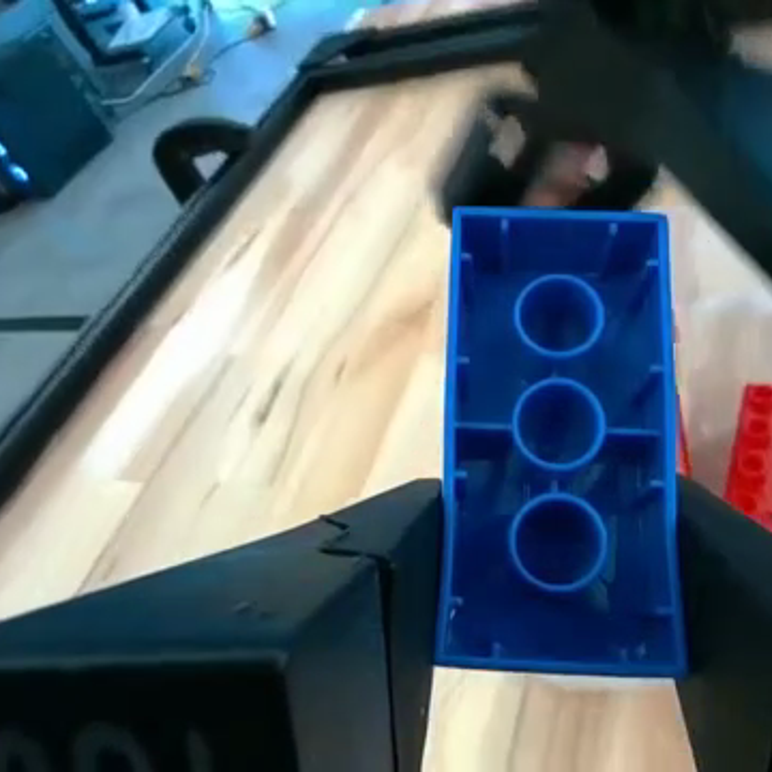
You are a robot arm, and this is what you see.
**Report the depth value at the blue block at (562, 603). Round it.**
~10 centimetres

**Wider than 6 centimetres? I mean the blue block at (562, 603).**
no

